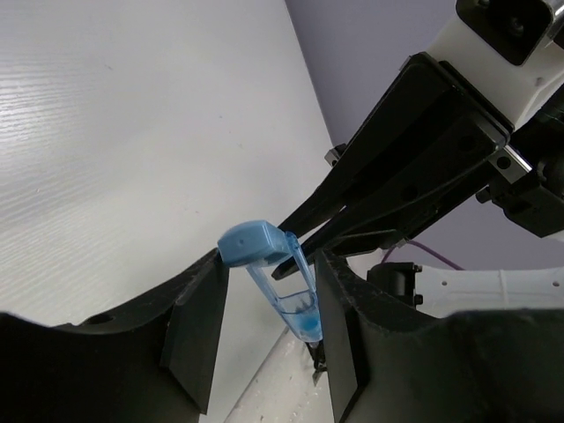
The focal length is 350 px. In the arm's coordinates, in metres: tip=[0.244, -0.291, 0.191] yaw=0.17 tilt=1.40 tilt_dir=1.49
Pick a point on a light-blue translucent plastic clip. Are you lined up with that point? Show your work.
Light-blue translucent plastic clip: at (256, 244)
Where the gripper would land, going straight down: (271, 253)
Error right in the picture ≈ -0.023 m
Error up in the picture ≈ -0.003 m
Picture right, in the arm's axes = (cos(yaw), sin(yaw)) = (cos(0.17), sin(0.17)) = (0.986, 0.169)
Picture up, in the arm's axes = (-sin(yaw), cos(yaw)) = (-0.169, 0.986)
Move = error right × picture right + error up × picture up = -0.023 × (0.986, 0.169) + (-0.003) × (-0.169, 0.986) = (-0.022, -0.007) m
New position = tip + move = (0.244, -0.291) + (-0.022, -0.007) = (0.222, -0.298) m
Length of the move = √((-0.022)² + (-0.007)²) = 0.023 m
Lined up (within 0.02 m)? 0.023 ≥ 0.02, so no
